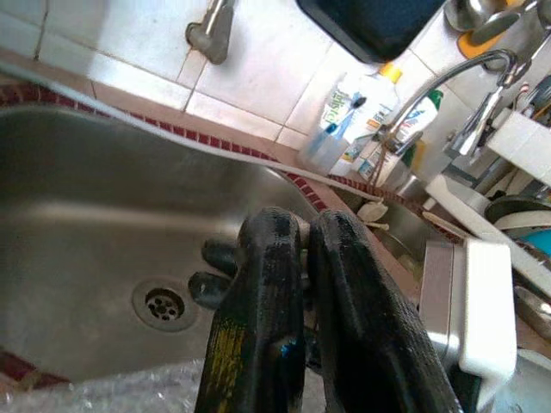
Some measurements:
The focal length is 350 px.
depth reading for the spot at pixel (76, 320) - 0.351 metres
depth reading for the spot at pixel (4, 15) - 0.362 metres
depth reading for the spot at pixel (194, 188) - 0.521 metres
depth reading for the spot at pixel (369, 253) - 0.076 metres
